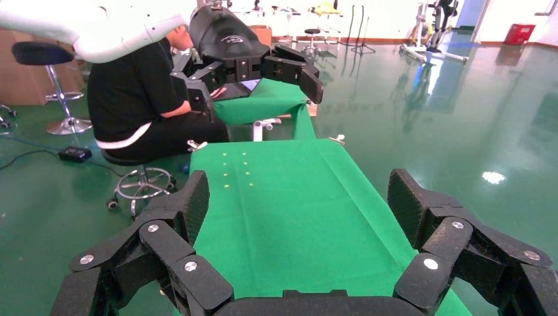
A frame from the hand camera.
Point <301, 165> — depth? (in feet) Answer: 3.1 feet
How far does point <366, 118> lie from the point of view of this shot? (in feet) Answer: 8.0 feet
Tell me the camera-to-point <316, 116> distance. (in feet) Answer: 8.1 feet
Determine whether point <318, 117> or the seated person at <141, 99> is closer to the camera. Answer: the seated person at <141, 99>
